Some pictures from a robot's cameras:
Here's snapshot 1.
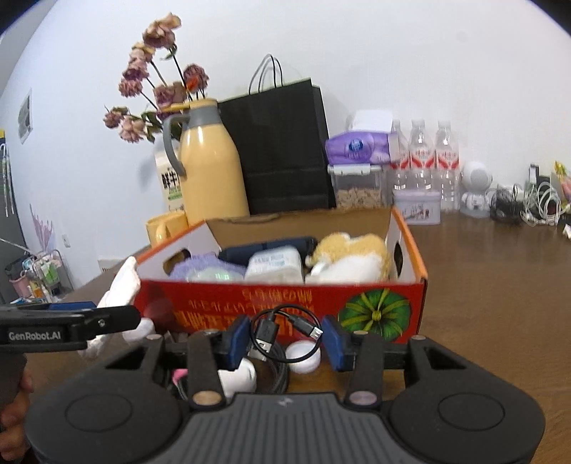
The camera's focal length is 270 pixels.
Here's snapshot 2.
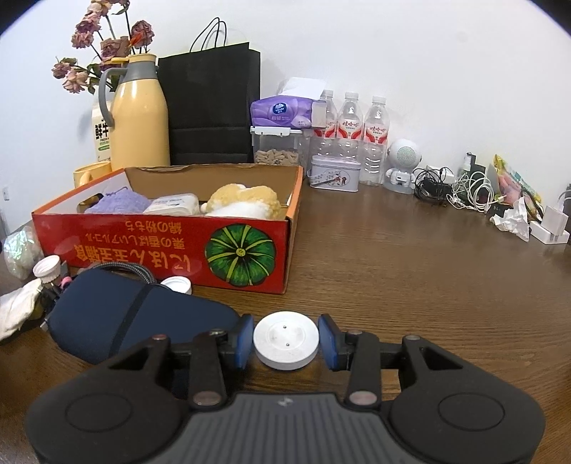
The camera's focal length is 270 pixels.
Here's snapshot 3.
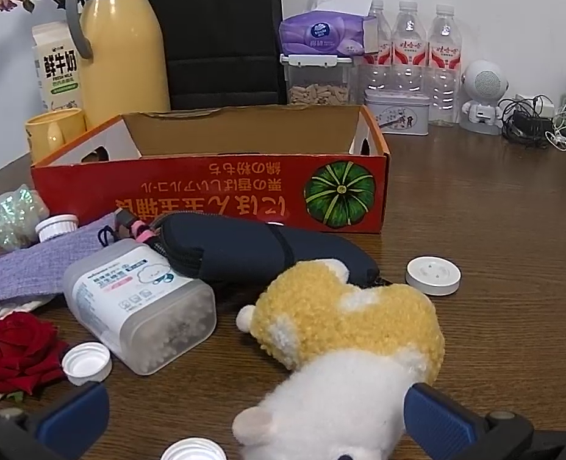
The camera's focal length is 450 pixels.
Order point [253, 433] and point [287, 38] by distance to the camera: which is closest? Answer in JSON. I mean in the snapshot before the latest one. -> {"result": "point [253, 433]"}
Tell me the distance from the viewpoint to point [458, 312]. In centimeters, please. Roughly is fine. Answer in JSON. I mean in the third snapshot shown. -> {"result_cm": 29}
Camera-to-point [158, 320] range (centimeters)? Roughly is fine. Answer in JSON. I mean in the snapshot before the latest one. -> {"result_cm": 14}
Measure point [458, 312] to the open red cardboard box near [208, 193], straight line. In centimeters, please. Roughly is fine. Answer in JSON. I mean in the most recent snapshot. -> {"result_cm": 22}
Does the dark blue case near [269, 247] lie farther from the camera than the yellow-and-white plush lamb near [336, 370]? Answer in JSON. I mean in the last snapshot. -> {"result": true}
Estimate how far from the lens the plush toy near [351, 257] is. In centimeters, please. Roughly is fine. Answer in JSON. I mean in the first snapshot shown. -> {"result_cm": 28}
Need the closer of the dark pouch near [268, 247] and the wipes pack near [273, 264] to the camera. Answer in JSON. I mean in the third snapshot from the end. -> {"result": "wipes pack"}
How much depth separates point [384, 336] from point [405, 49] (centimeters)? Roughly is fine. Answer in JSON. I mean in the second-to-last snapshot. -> {"result_cm": 27}
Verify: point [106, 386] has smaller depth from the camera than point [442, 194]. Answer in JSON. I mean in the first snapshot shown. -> {"result": true}
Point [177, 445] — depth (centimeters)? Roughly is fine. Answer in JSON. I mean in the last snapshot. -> {"result_cm": 19}
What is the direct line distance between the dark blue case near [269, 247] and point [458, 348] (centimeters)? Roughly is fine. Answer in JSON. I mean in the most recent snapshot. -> {"result_cm": 13}
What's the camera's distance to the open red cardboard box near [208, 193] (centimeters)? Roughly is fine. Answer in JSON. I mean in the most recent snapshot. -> {"result_cm": 38}
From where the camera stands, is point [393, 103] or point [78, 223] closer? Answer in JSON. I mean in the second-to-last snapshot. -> {"result": "point [78, 223]"}
